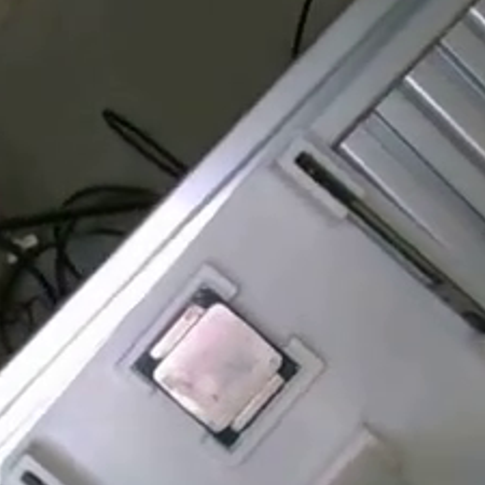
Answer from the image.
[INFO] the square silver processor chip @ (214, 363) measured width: 50mm
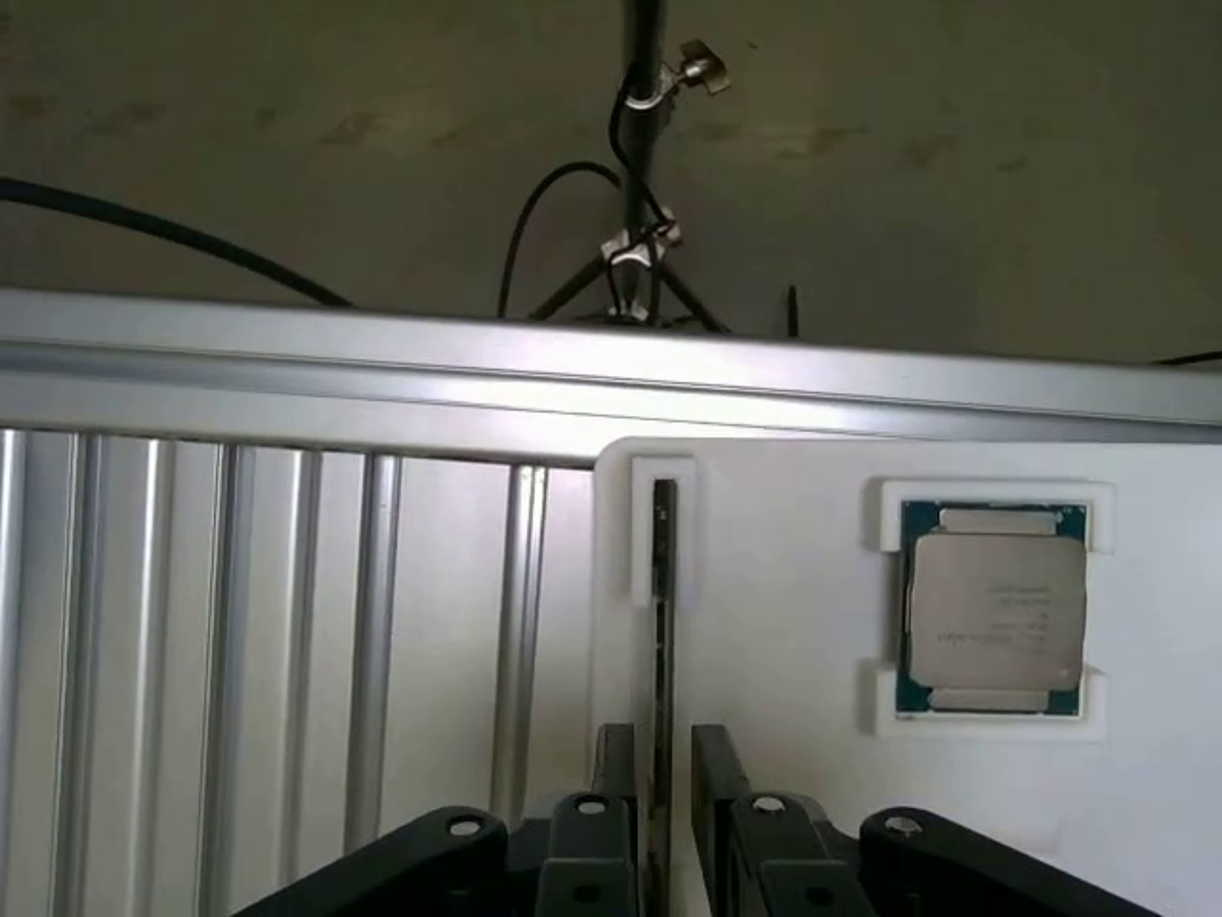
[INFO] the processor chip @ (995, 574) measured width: 43mm
